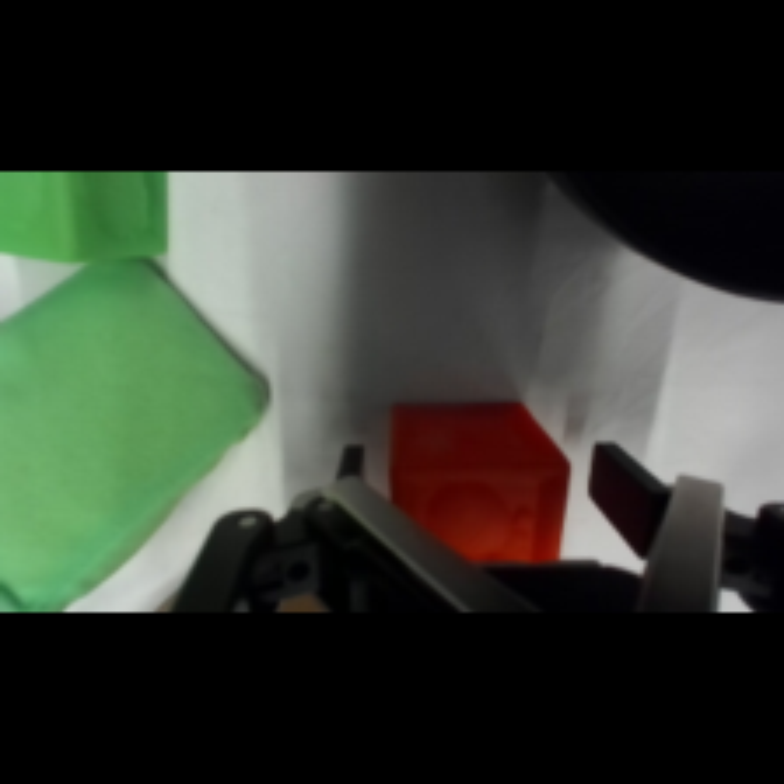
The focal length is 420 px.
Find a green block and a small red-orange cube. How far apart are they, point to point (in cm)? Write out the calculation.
Green block: pixel (106, 421), depth ≈ 13.5 cm
Small red-orange cube: pixel (477, 484), depth ≈ 13.5 cm
Difference in the image plane ≈ 12.0 cm
Depth difference = 13.5 - 13.5 = 0.0 cm
Distance = sqrt(difference in the image plane^2 + depth difference^2) = sqrt(12.0^2 + 0.0^2) = 12.0 cm
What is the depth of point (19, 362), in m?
0.129
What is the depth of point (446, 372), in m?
0.174
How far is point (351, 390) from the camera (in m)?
0.175
